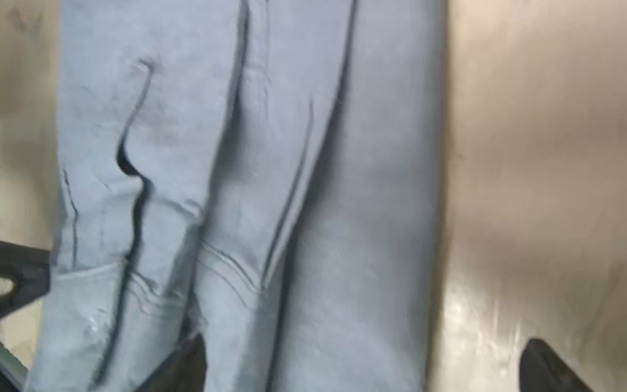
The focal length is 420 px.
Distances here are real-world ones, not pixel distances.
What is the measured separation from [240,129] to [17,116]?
287 millimetres

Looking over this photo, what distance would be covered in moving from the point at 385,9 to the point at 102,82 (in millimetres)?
159

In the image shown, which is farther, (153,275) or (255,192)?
(153,275)

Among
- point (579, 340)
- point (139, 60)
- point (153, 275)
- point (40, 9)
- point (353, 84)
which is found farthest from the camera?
point (40, 9)

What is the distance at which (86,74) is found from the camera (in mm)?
229

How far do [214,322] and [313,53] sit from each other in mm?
99

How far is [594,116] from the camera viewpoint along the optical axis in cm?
9.6

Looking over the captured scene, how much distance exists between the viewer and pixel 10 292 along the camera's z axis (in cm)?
22.9

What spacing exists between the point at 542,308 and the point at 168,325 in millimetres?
131

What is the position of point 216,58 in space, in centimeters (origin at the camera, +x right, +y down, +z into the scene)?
(-3.6, -4.9, 15.9)

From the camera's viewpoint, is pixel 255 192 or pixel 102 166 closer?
pixel 255 192

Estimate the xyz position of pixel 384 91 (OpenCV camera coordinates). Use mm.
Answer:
(23, -31, 127)

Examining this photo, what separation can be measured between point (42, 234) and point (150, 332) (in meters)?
0.216

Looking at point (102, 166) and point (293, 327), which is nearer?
point (293, 327)

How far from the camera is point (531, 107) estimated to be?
0.105m

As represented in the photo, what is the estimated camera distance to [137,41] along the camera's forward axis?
0.652ft

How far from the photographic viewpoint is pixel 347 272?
14.9 centimetres

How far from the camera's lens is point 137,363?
17.7 centimetres

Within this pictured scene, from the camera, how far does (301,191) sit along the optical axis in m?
0.143

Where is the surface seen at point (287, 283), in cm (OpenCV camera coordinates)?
(-0.8, 2.9, 16.1)

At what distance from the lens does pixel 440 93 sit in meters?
0.119

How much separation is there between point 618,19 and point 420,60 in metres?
0.052

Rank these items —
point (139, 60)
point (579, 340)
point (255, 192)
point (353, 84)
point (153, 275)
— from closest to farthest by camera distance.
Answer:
point (579, 340) → point (353, 84) → point (255, 192) → point (153, 275) → point (139, 60)
